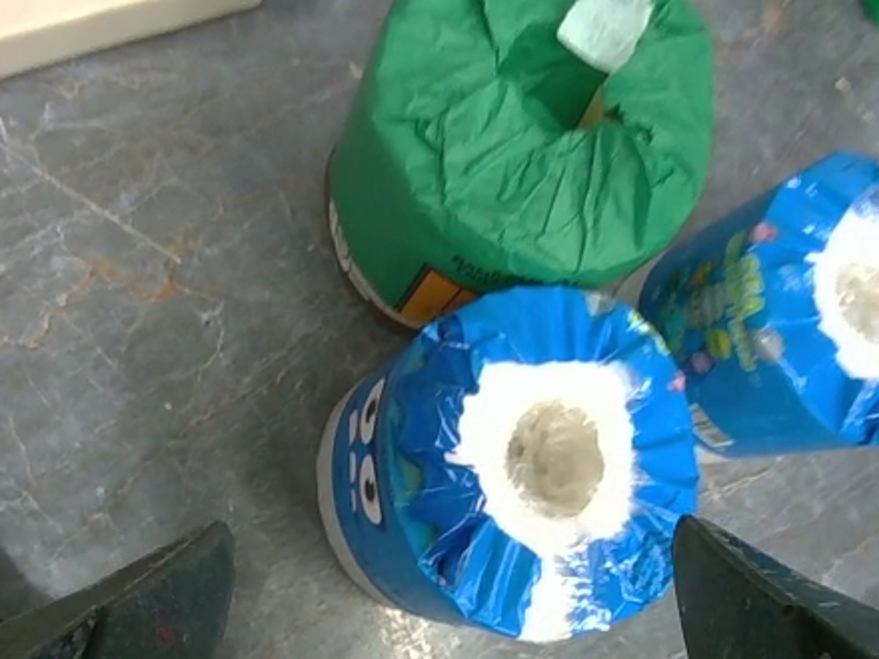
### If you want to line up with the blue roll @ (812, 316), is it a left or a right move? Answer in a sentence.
Relative to the end effector, the blue roll @ (812, 316) falls on the right.

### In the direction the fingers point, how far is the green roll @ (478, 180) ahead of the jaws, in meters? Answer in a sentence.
Along where the gripper points, the separation between its tips and the green roll @ (478, 180) is 0.120 m.

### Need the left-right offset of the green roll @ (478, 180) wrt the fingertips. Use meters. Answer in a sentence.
To line the gripper up with the green roll @ (478, 180), it needs to move 0.007 m right.

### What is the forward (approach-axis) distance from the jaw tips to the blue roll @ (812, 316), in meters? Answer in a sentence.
Measured along the approach axis, the fingertips are short of the blue roll @ (812, 316) by 0.129 m.

